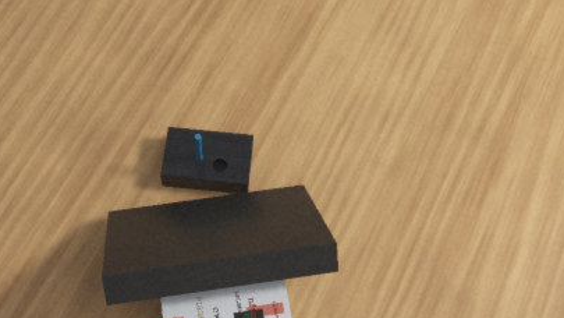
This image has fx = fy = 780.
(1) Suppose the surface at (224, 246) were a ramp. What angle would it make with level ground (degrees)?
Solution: 45
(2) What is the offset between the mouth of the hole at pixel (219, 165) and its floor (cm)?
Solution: 0.8
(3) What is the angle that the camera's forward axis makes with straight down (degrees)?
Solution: 27
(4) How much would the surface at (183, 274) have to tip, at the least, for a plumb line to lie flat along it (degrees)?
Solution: 45
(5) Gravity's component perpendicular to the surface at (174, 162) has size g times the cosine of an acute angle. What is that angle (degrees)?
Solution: 0
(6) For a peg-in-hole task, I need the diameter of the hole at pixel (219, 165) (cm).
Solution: 1.2
